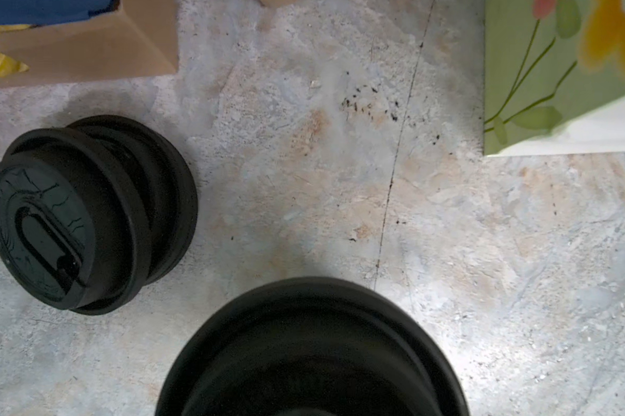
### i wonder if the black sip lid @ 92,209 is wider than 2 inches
yes

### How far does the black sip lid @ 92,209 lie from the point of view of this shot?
~6.1 inches

